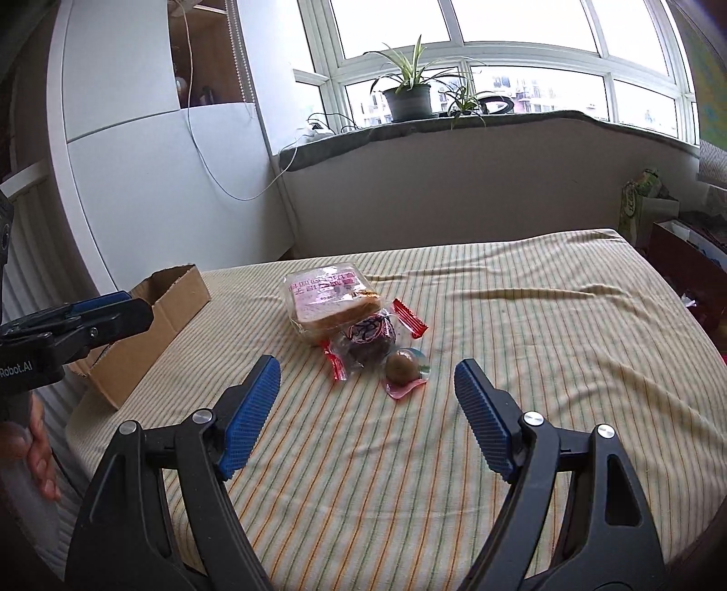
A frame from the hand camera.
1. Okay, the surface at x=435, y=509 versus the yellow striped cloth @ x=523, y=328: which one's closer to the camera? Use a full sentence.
Of the two, the surface at x=435, y=509 and the yellow striped cloth @ x=523, y=328, the one nearest the camera is the surface at x=435, y=509.
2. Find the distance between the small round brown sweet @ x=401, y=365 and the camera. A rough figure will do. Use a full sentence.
By my estimate, the small round brown sweet @ x=401, y=365 is 20 cm from the camera.
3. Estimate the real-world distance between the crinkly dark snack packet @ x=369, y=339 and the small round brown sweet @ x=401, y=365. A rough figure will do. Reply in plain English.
Straight-line distance, the crinkly dark snack packet @ x=369, y=339 to the small round brown sweet @ x=401, y=365: 3 cm.
